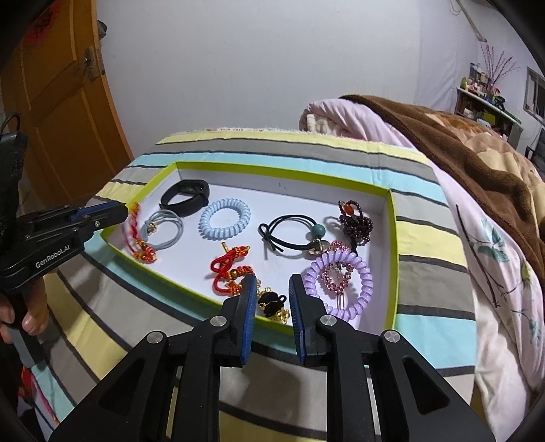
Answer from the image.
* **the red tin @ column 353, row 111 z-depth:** not in the image
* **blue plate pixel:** not in view
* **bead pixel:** column 290, row 234
